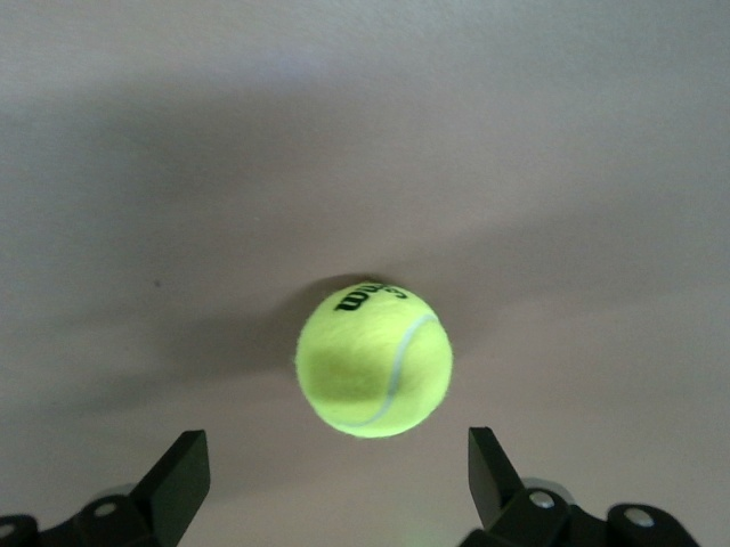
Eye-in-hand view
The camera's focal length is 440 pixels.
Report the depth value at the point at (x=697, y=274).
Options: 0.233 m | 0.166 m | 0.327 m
0.233 m
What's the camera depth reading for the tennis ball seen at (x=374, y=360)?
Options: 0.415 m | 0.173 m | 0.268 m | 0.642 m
0.173 m
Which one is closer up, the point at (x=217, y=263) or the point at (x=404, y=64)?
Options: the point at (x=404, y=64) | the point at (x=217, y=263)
the point at (x=404, y=64)
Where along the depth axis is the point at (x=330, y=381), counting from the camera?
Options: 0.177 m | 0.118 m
0.177 m
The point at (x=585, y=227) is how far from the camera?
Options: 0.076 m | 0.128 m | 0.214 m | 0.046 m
0.214 m
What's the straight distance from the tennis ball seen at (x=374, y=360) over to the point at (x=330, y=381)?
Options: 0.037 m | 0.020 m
0.020 m
